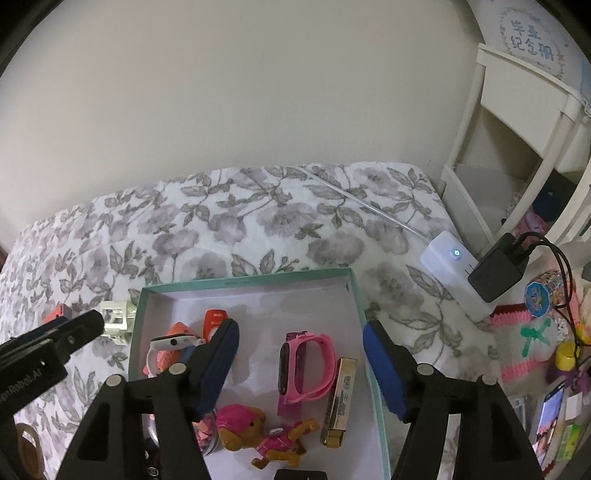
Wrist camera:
**Question:** how about the teal-rimmed box located at (253, 282), is it farther than 20 inches from the camera
(Y/N)
**Answer:** N

**Question:** Which sits in front relative to the camera, the gold bar located at (343, 400) or the white power strip located at (455, 270)? Answer in a sentence.
**Answer:** Looking at the gold bar located at (343, 400) and the white power strip located at (455, 270), what sits nearer the lens is the gold bar.

**Question:** distance camera the pink watch located at (306, 369)
Measure in inches. No need to be exact. Answer in a sentence.
**Answer:** Seen from the camera, the pink watch located at (306, 369) lies at a depth of 8 inches.

**Question:** Which sits closer to the camera, the cream clip located at (115, 322) or the pink dog toy located at (257, 430), in this frame? Answer in a sentence.
**Answer:** Looking at the cream clip located at (115, 322) and the pink dog toy located at (257, 430), the camera sits closer to the pink dog toy.

**Question:** How far does the camera sit from the black charger located at (497, 266) in inches? No need to be exact. Answer in a sentence.
**Answer:** The black charger located at (497, 266) lies at roughly 7 inches from the camera.

**Question:** How far away from the viewer does the spot at pixel (296, 93) sit in inches? No need to be exact. Answer in a sentence.
**Answer:** From where the picture was taken, the spot at pixel (296, 93) is about 12 inches away.

**Question:** Give me the depth of the spot at pixel (423, 86). Measure in inches. No need to be exact. Answer in a sentence.
**Answer:** Seen from the camera, the spot at pixel (423, 86) lies at a depth of 11 inches.

